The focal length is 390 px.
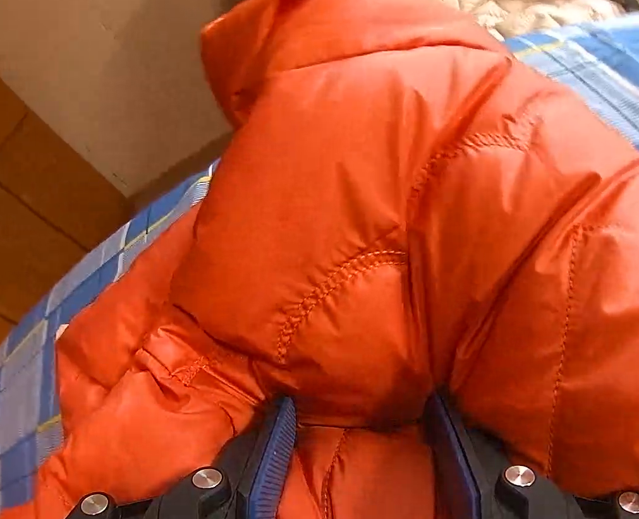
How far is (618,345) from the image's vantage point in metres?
0.06

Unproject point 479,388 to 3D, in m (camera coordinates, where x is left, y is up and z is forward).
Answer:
(-0.039, -0.031, 0.086)

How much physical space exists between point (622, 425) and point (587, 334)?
0.02m

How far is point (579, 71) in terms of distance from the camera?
26.3cm

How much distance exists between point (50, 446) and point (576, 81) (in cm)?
60.7

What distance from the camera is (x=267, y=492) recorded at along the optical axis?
0.251ft

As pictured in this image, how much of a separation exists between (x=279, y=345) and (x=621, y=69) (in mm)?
376

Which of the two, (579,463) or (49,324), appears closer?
(579,463)

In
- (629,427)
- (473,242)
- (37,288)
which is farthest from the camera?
(37,288)

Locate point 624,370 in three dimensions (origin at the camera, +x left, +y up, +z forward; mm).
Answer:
(-60, -20, 57)

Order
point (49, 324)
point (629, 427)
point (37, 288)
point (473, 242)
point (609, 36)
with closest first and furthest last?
point (629, 427) → point (473, 242) → point (609, 36) → point (49, 324) → point (37, 288)

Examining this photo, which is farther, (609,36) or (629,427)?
(609,36)

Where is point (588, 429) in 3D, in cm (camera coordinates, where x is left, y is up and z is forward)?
(-5.5, -3.4, 6.1)

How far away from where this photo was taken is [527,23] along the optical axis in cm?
49.0

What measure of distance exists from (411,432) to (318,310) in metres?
0.05

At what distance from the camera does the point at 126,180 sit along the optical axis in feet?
4.71

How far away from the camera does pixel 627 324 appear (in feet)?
0.20

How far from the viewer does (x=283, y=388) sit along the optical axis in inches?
4.09

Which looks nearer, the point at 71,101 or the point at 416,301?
the point at 416,301

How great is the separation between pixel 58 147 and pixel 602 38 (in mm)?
1592

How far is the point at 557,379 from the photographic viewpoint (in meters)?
0.07

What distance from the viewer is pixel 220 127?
1322 millimetres

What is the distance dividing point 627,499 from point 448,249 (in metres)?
0.07
